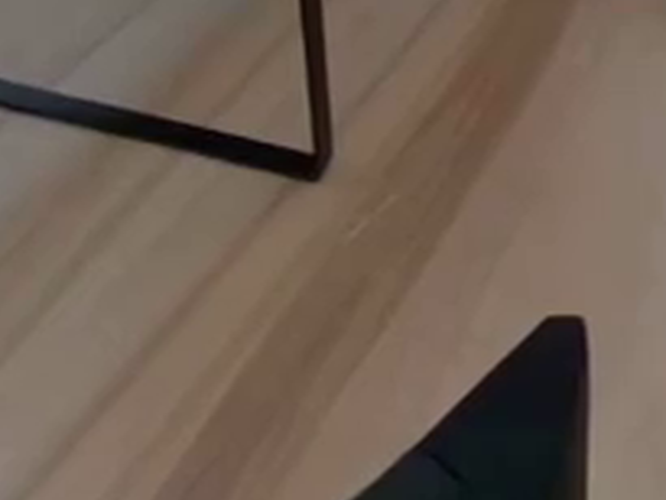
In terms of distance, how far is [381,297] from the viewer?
28.9 cm

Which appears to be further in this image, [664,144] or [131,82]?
[131,82]

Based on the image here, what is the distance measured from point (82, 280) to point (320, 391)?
0.244ft

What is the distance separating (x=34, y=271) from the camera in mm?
304

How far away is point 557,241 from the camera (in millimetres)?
301

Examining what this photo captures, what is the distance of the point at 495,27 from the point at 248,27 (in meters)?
0.088

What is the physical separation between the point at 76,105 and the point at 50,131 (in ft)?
0.043

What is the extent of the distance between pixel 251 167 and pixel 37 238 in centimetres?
6.2

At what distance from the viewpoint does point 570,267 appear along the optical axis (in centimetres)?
29.3

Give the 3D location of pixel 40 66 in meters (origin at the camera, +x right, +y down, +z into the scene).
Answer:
(-0.093, -0.061, 0.373)

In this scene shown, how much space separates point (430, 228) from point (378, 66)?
8.4 cm

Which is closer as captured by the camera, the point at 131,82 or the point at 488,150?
the point at 488,150

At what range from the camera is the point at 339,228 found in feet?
1.015

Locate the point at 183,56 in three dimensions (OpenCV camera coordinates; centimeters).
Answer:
(-4.9, -6.6, 37.6)

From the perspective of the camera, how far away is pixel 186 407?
267mm

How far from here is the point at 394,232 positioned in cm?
30.7

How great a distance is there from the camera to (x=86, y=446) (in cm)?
26.1

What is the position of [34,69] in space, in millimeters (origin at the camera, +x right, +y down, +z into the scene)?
(-95, -60, 372)

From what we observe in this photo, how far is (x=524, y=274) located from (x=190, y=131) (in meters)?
0.117

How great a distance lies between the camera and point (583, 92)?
35.2 cm
